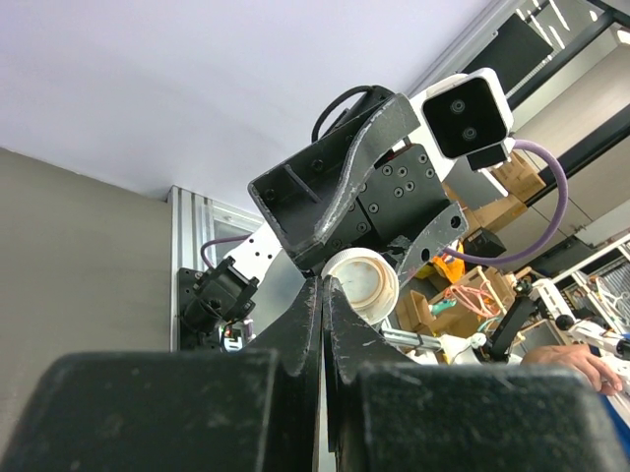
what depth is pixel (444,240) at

about 0.228 m

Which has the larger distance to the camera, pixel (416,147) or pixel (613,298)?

pixel (613,298)

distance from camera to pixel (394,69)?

about 0.727 m

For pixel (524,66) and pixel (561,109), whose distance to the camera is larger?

pixel (561,109)

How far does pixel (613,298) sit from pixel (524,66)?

about 2.365 m

